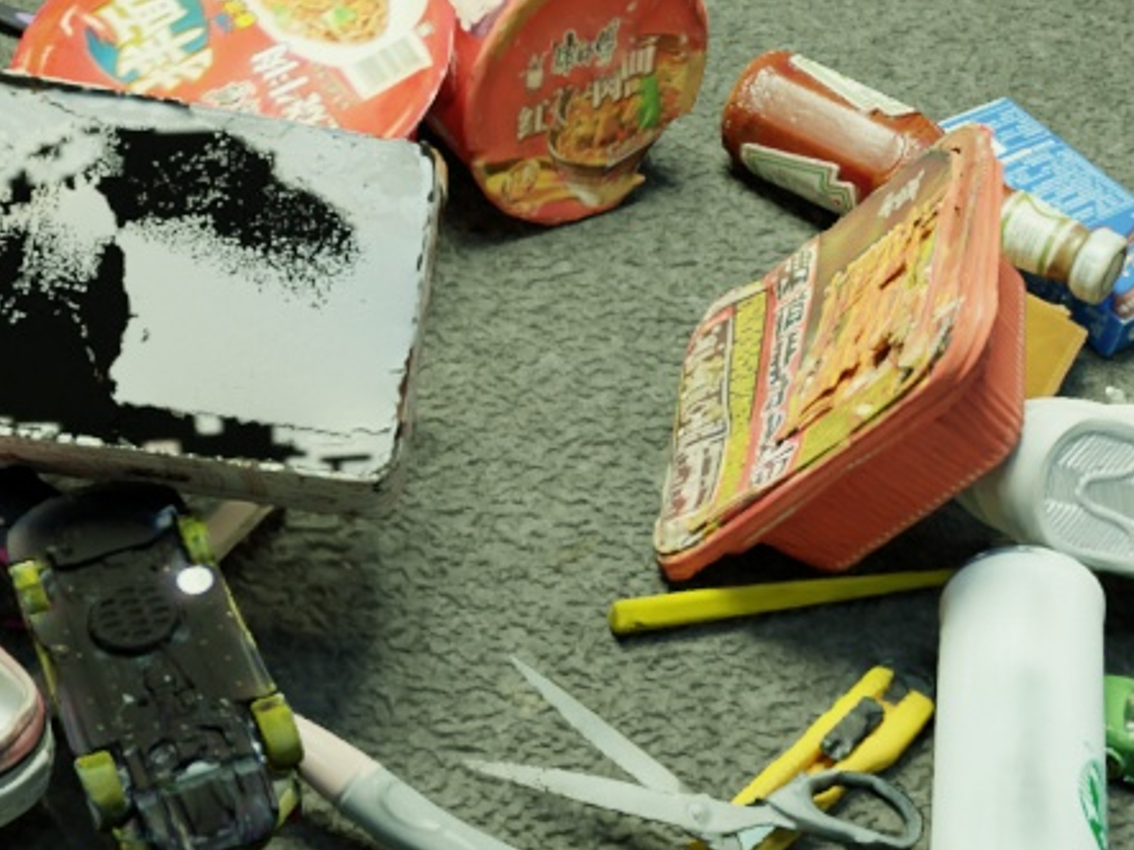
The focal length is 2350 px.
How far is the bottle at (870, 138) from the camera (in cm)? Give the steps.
Edge pixels: (731, 94), (1118, 279)
True size ≈ 20.5 cm
Size in the image = √((1118 - 731)² + (279 - 94)²) = 429 px
Depth = focal length × true size / size in the image = 2350 × 20.5 / 429 = 112.3 cm
